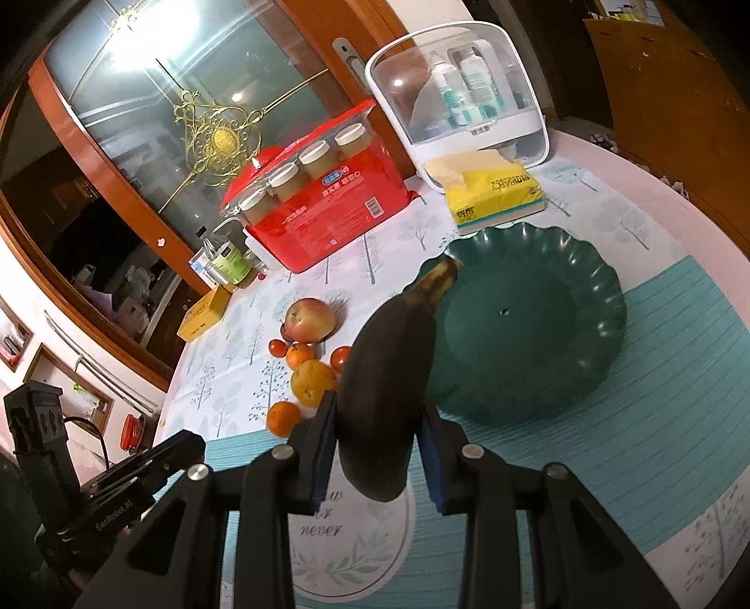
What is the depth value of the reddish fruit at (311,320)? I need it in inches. 14.4 inches
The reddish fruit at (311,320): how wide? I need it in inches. 2.8 inches
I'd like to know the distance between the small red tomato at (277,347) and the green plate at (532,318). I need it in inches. 13.7 inches
